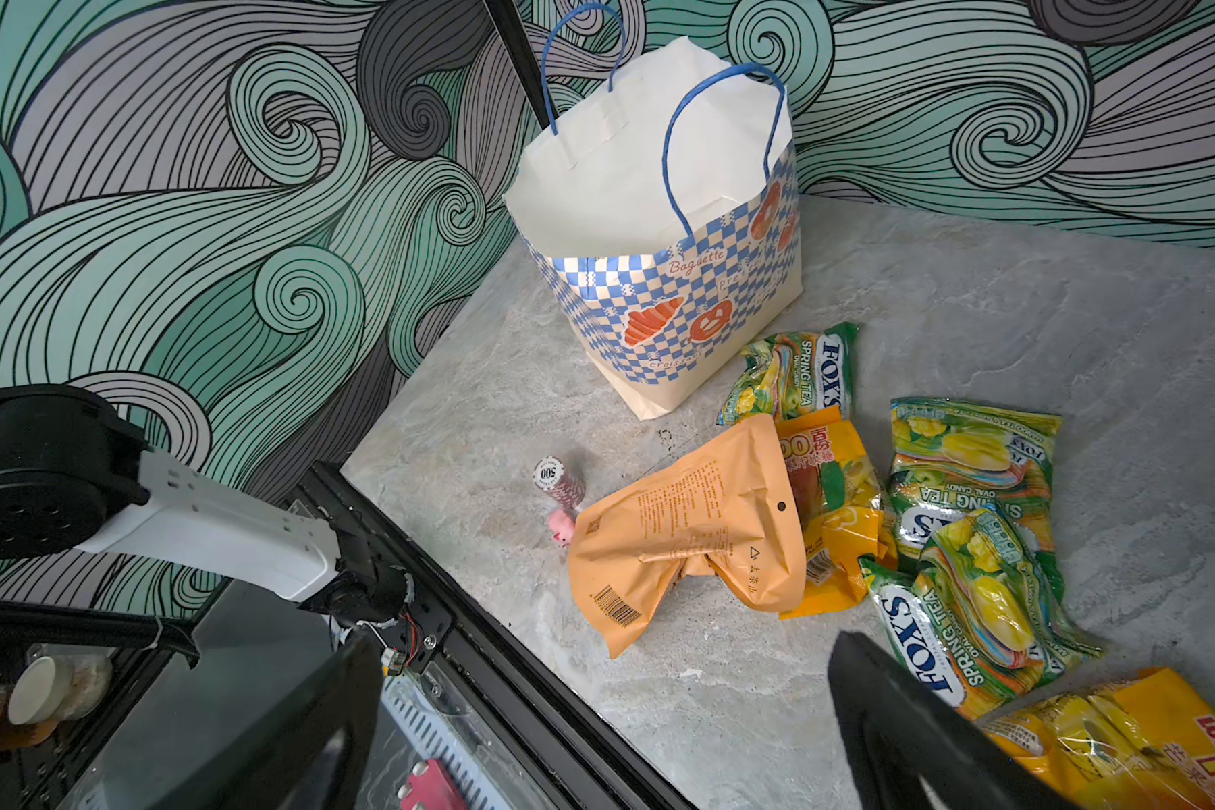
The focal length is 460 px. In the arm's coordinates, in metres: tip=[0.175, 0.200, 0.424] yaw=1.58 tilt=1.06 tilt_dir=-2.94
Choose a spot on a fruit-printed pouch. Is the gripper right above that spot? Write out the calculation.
Fruit-printed pouch: at (987, 639)
Going straight down, the gripper lands at: (740, 692)
Gap right in the picture: about 0.199 m
Gap up in the picture: about 0.030 m
Picture right, in the arm's axes = (cos(yaw), sin(yaw)) = (cos(1.58), sin(1.58)) = (-0.009, 1.000)
Picture up, in the arm's axes = (-sin(yaw), cos(yaw)) = (-1.000, -0.009)
Move = gap right * picture right + gap up * picture up = 0.199 * (-0.009, 1.000) + 0.030 * (-1.000, -0.009) = (-0.032, 0.199) m
Goal = tip + move = (0.175, 0.200) + (-0.032, 0.199) = (0.143, 0.399) m
Length of the move = sqrt((-0.032)^2 + 0.199^2) = 0.202 m
Lined up (within 0.02 m)? 0.202 >= 0.02, so no
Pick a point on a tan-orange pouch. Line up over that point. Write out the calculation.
Tan-orange pouch: at (713, 510)
Going straight down, the gripper lands at: (740, 692)
Gap right in the picture: about 0.003 m
Gap up in the picture: about 0.138 m
Picture right, in the arm's axes = (cos(yaw), sin(yaw)) = (cos(1.58), sin(1.58)) = (-0.009, 1.000)
Picture up, in the arm's axes = (-sin(yaw), cos(yaw)) = (-1.000, -0.009)
Move = gap right * picture right + gap up * picture up = 0.003 * (-0.009, 1.000) + 0.138 * (-1.000, -0.009) = (-0.138, 0.002) m
Goal = tip + move = (0.175, 0.200) + (-0.138, 0.002) = (0.037, 0.202) m
Length of the move = sqrt((-0.138)^2 + 0.002^2) = 0.138 m
Lined up already (within 0.02 m)? 0.138 >= 0.02, so no
